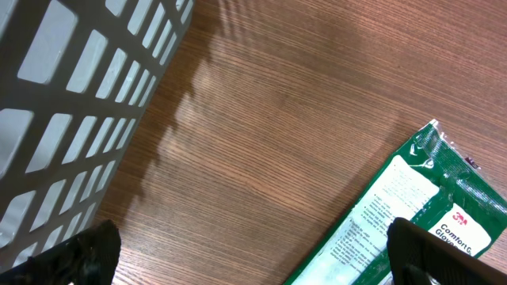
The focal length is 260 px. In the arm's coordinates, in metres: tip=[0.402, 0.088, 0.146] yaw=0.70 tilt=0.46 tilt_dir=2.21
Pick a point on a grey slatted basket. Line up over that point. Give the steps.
Grey slatted basket: pixel (87, 50)
Going straight down, the gripper lands at: (248, 178)
Gap right in the image: about -0.066 m
Gap up in the image: about 0.071 m
Image right, in the arm's axes = (cos(yaw), sin(yaw)) = (cos(0.70), sin(0.70)) = (0.765, 0.644)
Image up, in the arm's axes = (-sin(yaw), cos(yaw)) = (-0.644, 0.765)
Move = gap right * image right + gap up * image up = -0.066 * (0.765, 0.644) + 0.071 * (-0.644, 0.765) = (-0.096, 0.012) m
New position = tip + move = (0.402, 0.088) + (-0.096, 0.012) = (0.306, 0.100) m
Length of the move = sqrt((-0.096)^2 + 0.012^2) = 0.097 m
Lined up before the move (within 0.02 m)? 0.097 >= 0.02, so no
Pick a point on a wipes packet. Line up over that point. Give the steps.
Wipes packet: pixel (428, 188)
Going straight down, the gripper lands at: (248, 178)
Gap right in the image: about 0.175 m
Gap up in the image: about -0.008 m
Image right, in the arm's axes = (cos(yaw), sin(yaw)) = (cos(0.70), sin(0.70)) = (0.765, 0.644)
Image up, in the arm's axes = (-sin(yaw), cos(yaw)) = (-0.644, 0.765)
Move = gap right * image right + gap up * image up = 0.175 * (0.765, 0.644) + (-0.008) * (-0.644, 0.765) = (0.139, 0.107) m
New position = tip + move = (0.402, 0.088) + (0.139, 0.107) = (0.541, 0.195) m
Length of the move = sqrt(0.139^2 + 0.107^2) = 0.175 m
Lined up before the move (within 0.02 m)? 0.175 >= 0.02, so no
